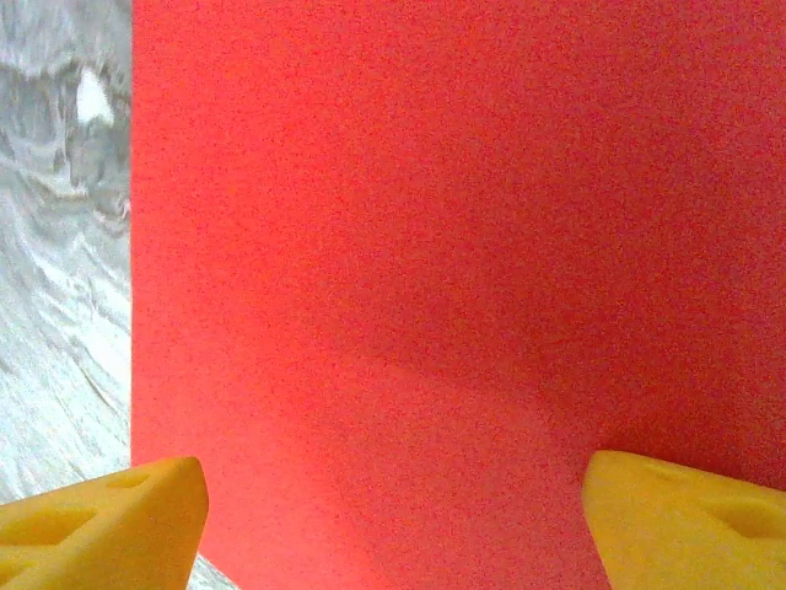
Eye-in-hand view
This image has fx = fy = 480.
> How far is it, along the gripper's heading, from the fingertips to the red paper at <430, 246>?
roughly 2.7 cm
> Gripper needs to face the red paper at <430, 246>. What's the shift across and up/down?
right 0.7 cm, up 3.8 cm
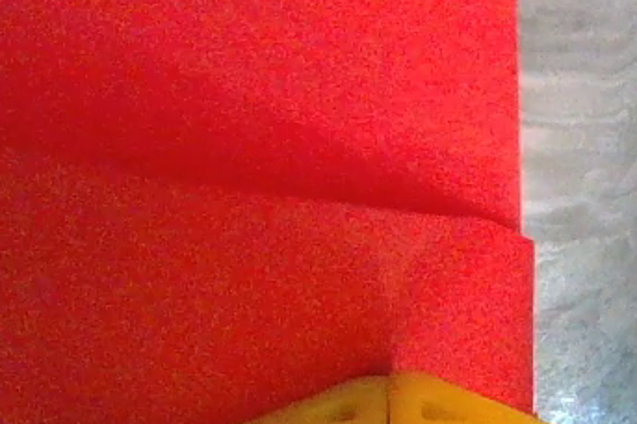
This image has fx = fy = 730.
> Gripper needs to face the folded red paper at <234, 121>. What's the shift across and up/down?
left 1.3 cm, up 4.6 cm
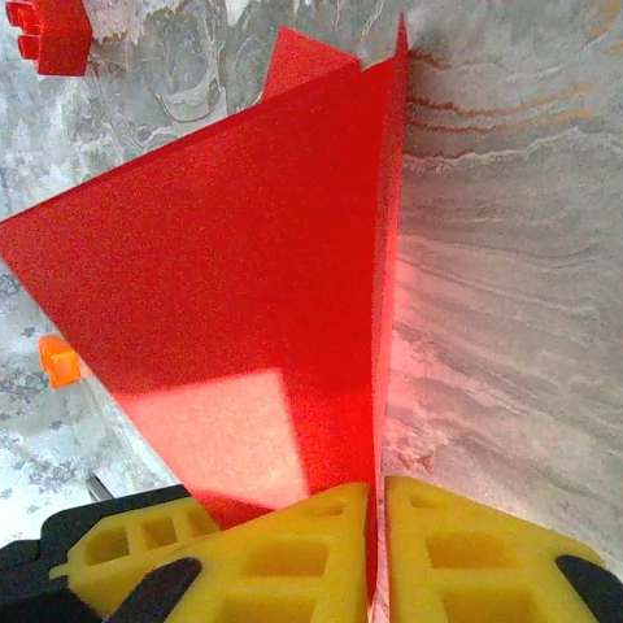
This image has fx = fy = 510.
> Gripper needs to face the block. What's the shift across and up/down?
left 13.4 cm, up 8.8 cm
